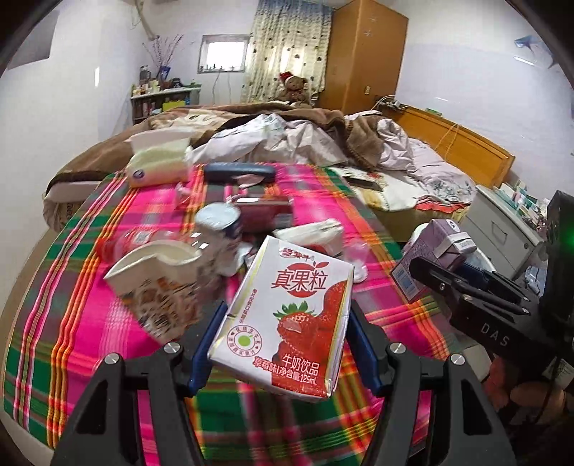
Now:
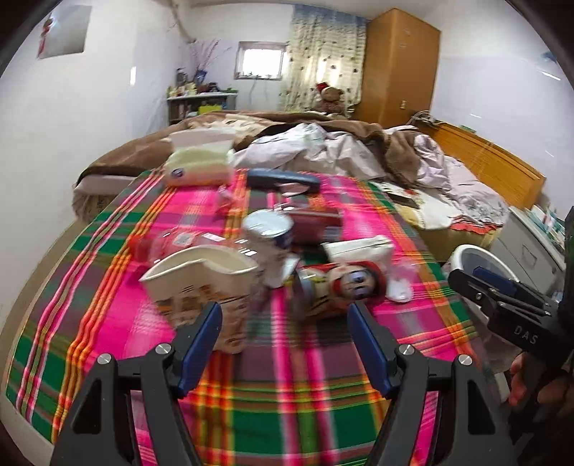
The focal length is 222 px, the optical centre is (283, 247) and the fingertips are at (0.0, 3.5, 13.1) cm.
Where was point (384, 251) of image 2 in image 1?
[333, 234]
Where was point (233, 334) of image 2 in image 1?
[190, 320]
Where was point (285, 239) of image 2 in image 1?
[234, 229]
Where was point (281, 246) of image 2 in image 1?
[231, 236]
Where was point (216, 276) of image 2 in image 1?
[168, 268]
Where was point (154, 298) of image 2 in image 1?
[117, 293]
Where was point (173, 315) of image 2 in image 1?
[135, 308]
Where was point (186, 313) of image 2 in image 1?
[147, 305]
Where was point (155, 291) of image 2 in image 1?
[117, 287]
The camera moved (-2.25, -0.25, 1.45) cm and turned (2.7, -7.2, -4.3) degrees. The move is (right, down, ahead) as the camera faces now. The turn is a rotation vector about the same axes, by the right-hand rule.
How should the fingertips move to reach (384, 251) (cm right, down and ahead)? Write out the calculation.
Match in image 1: (333, 234)
Lens distortion: too large to triangulate
Depth by eye ≈ 24.0 cm
Right of the camera ≈ 11.7 cm
Down from the camera ≈ 0.5 cm
Offset = (right, down, depth) − fingertips = (11.7, 0.5, 24.0) − (0.0, 3.5, 13.1) = (11.7, -3.0, 10.9) cm
Would the fingertips close on that exact spot? no
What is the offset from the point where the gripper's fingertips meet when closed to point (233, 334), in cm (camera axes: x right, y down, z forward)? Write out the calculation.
Match in image 1: (190, 320)
Lens distortion: too large to triangulate
Depth by eye ≈ 15.5 cm
Right of the camera ≈ -3.8 cm
Down from the camera ≈ 6.6 cm
Offset = (right, down, depth) − fingertips = (-3.8, 6.6, 15.5) − (0.0, 3.5, 13.1) = (-3.8, 3.1, 2.4) cm
Would the fingertips close on that exact spot? no
